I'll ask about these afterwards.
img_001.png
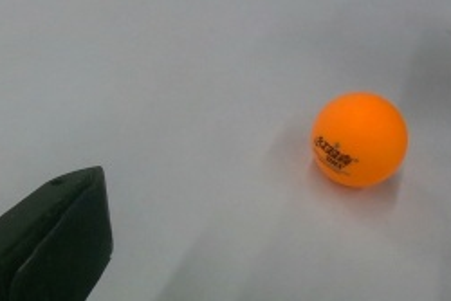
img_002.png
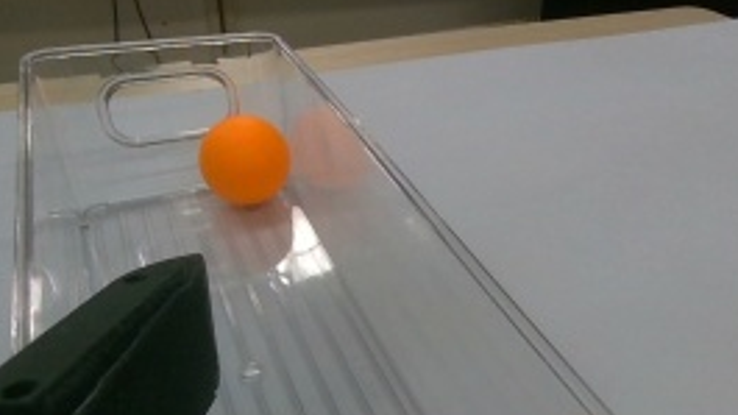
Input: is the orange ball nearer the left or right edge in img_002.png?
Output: left
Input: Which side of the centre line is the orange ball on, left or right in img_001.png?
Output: right
